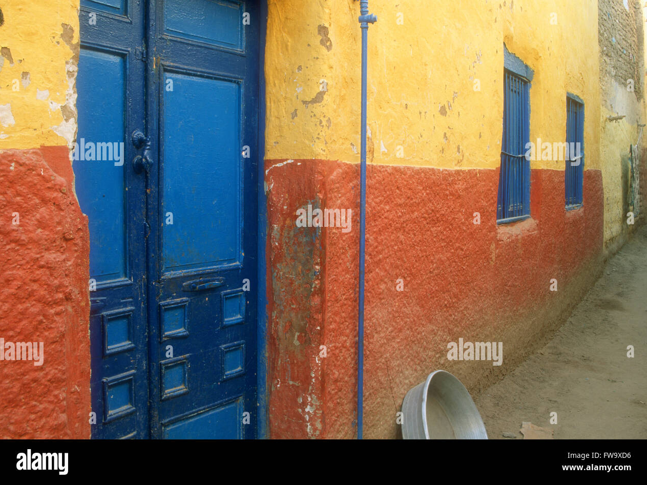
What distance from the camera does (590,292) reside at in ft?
27.5

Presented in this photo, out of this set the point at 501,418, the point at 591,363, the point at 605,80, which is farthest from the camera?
the point at 605,80

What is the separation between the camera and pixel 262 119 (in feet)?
10.2

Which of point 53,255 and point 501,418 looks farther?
point 501,418

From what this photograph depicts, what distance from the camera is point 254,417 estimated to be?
3.19 meters

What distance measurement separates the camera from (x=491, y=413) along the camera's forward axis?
15.0 ft

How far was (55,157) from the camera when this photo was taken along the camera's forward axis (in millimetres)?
1886

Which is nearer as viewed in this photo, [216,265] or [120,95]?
[120,95]

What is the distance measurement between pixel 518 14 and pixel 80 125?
4379mm

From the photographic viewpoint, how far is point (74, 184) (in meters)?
2.06

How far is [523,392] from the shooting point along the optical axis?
5.05 m

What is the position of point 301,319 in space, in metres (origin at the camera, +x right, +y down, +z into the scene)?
(-0.11, 0.40, 3.00)

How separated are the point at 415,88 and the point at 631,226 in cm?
1008

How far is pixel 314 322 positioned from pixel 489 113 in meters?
2.68

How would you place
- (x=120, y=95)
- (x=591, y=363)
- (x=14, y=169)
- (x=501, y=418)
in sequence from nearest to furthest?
(x=14, y=169) → (x=120, y=95) → (x=501, y=418) → (x=591, y=363)

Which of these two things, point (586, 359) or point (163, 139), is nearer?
point (163, 139)

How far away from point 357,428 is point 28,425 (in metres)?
1.85

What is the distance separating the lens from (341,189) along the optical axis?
3.04 metres

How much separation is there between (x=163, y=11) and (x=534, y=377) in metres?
4.49

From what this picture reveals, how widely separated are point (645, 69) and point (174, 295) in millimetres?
14330

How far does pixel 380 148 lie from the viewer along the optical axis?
131 inches

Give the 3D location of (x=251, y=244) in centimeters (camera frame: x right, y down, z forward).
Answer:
(-38, 1, 312)
